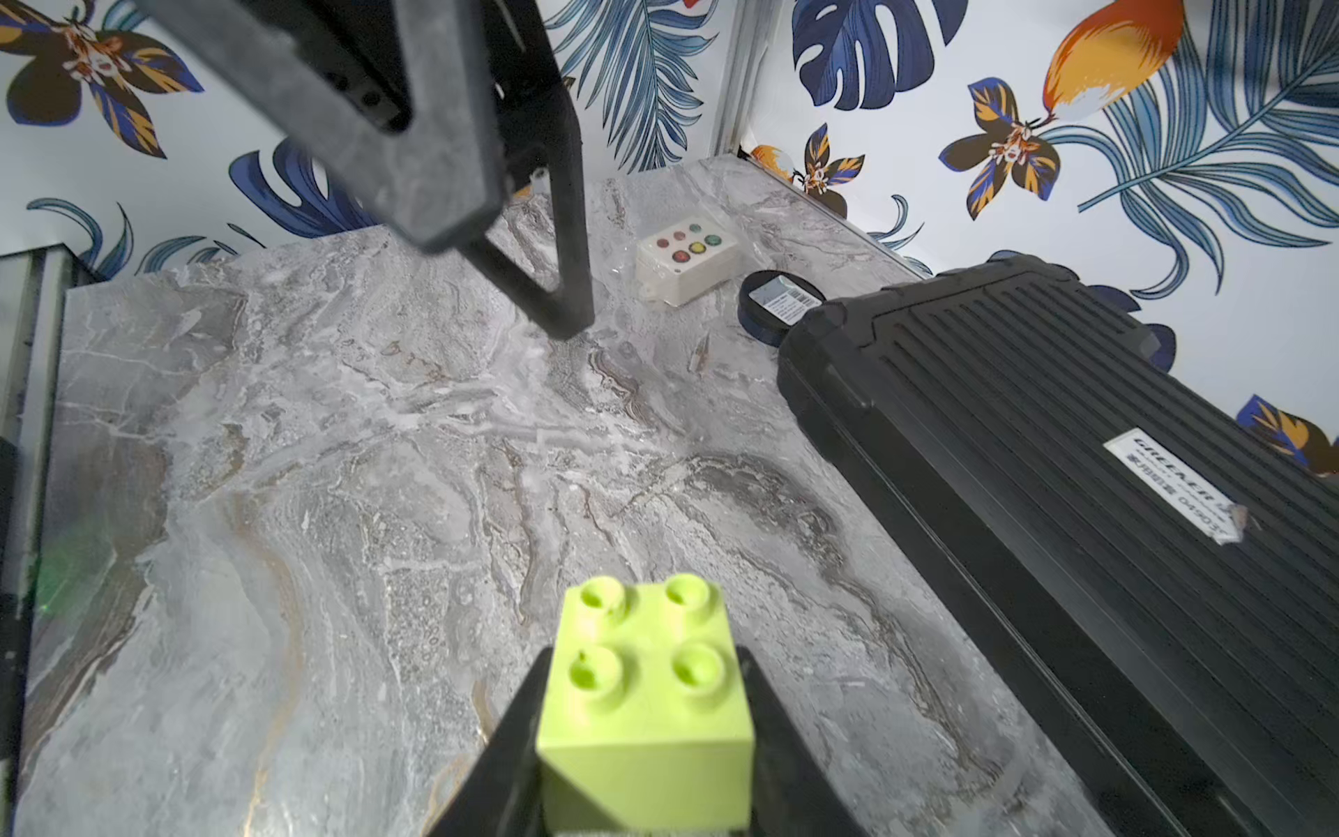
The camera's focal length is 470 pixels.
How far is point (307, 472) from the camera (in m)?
0.287
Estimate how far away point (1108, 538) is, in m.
0.241
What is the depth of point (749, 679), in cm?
8.2
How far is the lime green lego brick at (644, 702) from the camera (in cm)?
7.9
